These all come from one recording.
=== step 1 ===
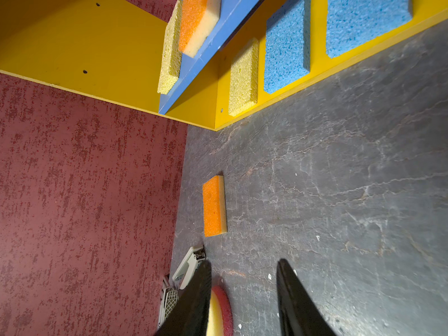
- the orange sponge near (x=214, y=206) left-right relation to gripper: left
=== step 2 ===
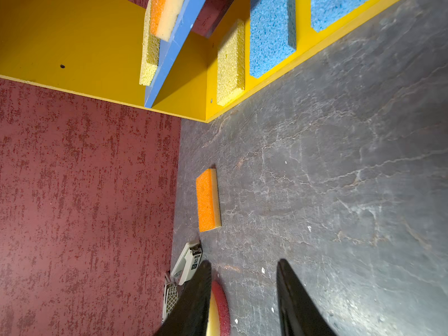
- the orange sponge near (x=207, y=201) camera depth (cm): 39.6
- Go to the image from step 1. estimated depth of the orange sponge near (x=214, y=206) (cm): 40.8
